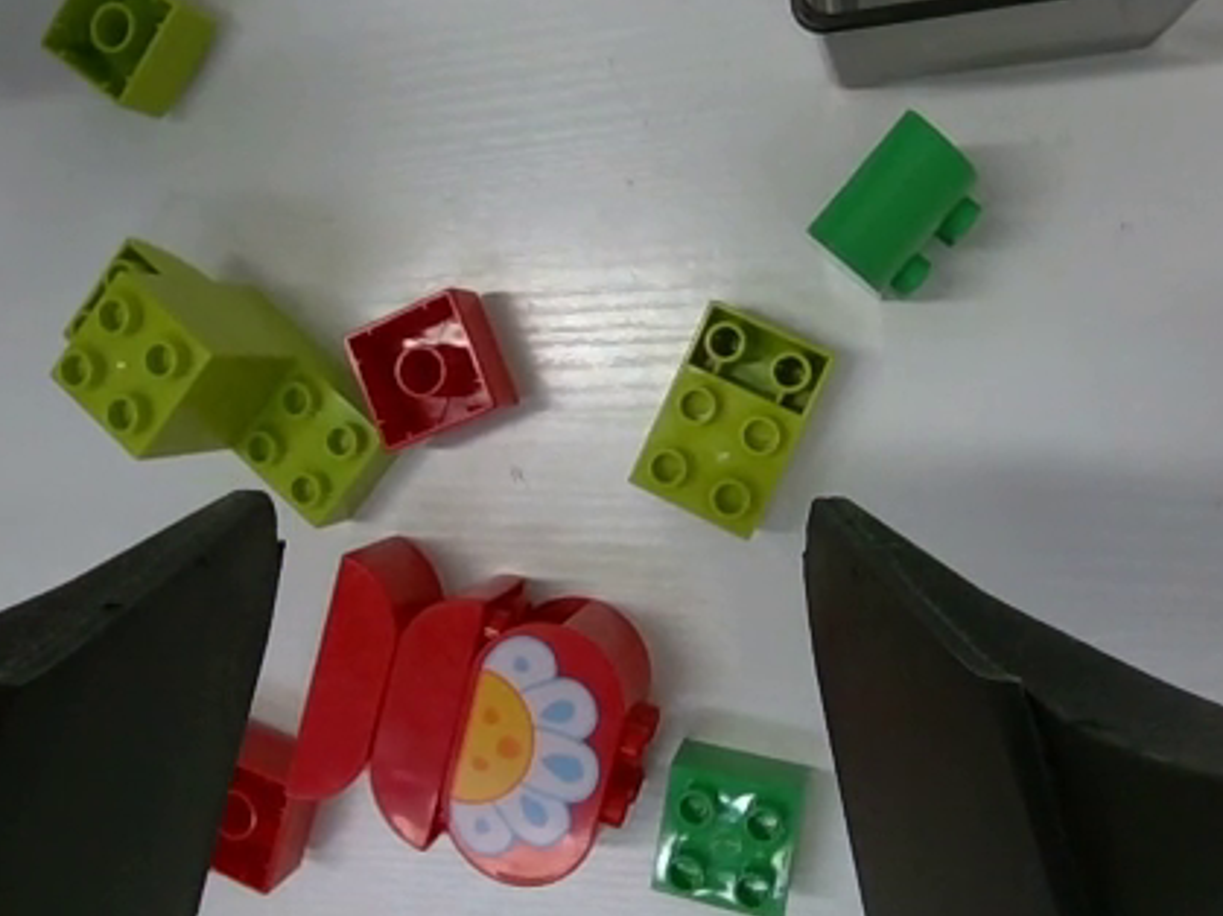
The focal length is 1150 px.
I need the length of the flower at (526, 771). (in cm)
Answer: 4.8
Is the flower at (526, 771)'s width under 7 cm? Write 1 for yes and 0 for no.
Answer: 1
open gripper how much for the green brick at (734, 806)? (in cm)
Answer: 3.1
